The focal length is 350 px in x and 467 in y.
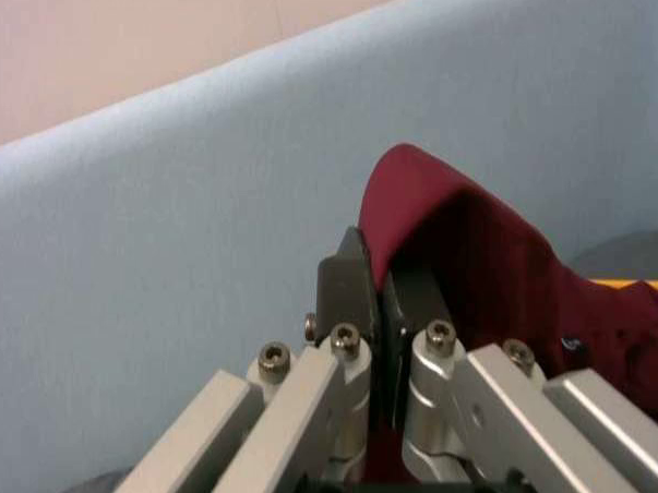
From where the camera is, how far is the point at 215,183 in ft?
1.555

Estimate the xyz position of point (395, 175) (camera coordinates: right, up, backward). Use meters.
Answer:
(0.024, 0.019, -0.128)

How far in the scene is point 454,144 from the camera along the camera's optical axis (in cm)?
52.4

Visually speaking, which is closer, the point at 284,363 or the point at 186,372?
the point at 284,363

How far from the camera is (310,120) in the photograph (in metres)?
0.480

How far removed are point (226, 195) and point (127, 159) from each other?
0.410 ft

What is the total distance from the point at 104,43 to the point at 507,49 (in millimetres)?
593

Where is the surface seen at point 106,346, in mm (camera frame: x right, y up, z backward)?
(-309, -104, -489)

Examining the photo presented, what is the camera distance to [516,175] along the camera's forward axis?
21.80 inches

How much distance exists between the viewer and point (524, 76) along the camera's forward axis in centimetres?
52.5

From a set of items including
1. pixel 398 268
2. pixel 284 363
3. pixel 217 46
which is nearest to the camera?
pixel 284 363

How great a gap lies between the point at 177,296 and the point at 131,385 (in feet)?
0.402

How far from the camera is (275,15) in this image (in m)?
0.568

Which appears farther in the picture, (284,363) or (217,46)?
(217,46)

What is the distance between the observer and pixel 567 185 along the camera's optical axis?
577 mm

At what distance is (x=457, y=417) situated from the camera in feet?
0.263

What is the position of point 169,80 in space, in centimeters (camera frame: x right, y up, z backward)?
(-25.0, 19.6, -55.8)

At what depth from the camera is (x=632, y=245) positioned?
57.5cm

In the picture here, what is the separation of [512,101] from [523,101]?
0.019 metres

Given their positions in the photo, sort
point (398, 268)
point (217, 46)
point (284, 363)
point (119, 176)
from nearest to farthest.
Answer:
point (284, 363), point (398, 268), point (119, 176), point (217, 46)

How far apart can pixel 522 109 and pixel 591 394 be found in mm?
553

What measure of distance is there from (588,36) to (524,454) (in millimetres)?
646

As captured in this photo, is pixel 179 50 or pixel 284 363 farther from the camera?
pixel 179 50
